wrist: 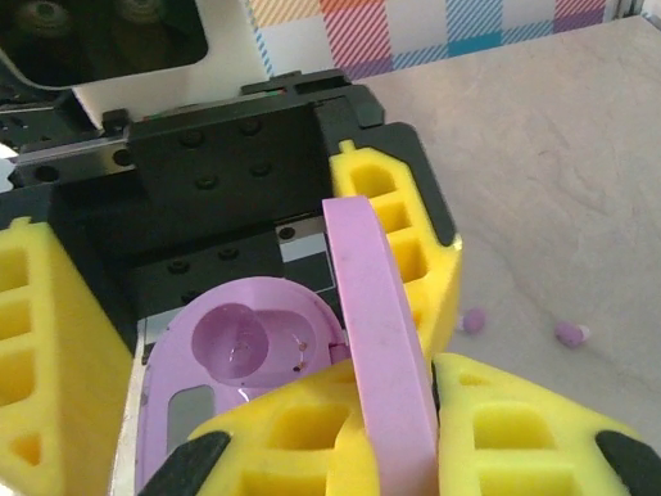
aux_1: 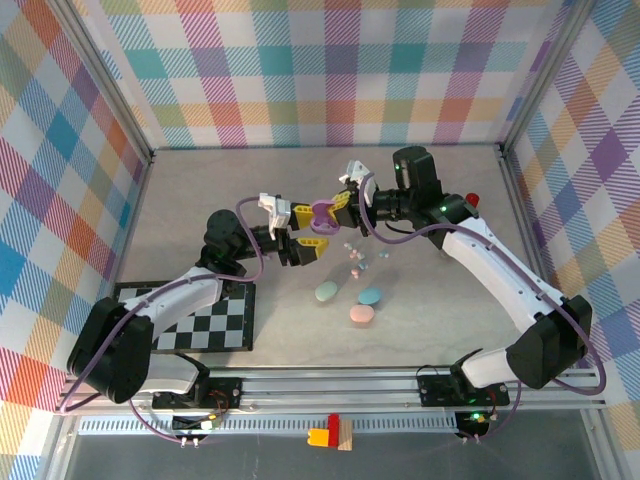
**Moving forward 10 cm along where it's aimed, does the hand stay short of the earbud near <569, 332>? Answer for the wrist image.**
Yes.

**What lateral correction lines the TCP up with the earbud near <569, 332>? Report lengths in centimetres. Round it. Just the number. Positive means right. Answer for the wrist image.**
+13

